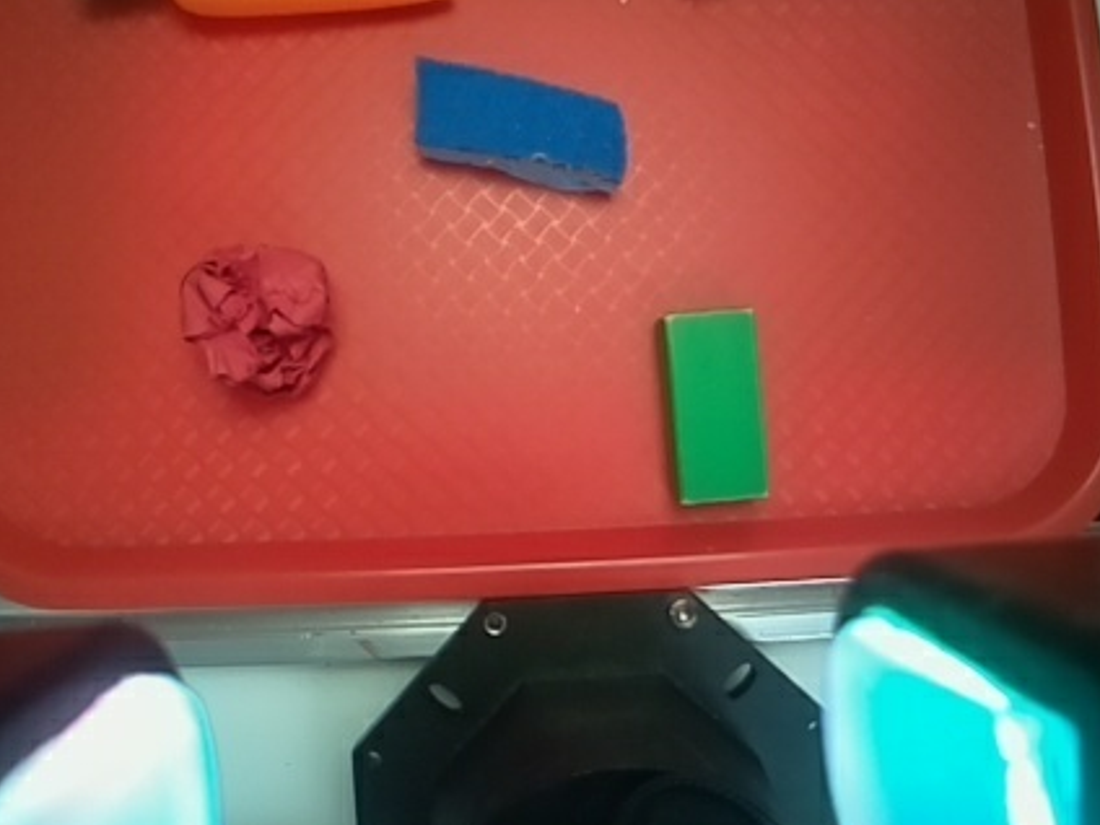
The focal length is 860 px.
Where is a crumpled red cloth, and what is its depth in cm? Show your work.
Location: (258, 322)
Edge pixels: (182, 321), (330, 321)
Span in the image = 330 - 182 = 148 px
True span ≈ 4.4 cm
Depth = focal length × true span / span in the image = 860 × 4.4 / 148 = 25.6 cm
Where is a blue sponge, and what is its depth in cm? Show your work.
Location: (517, 123)
Edge pixels: (417, 104), (629, 155)
Span in the image = √((629 - 417)² + (155 - 104)²) = 218 px
True span ≈ 6.9 cm
Depth = focal length × true span / span in the image = 860 × 6.9 / 218 = 27.2 cm
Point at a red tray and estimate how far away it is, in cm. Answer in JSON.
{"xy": [1, 418], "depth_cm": 27.2}
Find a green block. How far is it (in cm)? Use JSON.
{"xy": [712, 408], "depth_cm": 26.0}
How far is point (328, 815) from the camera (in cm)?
27.0
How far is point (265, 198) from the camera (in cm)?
27.6
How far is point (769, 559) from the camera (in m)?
0.25
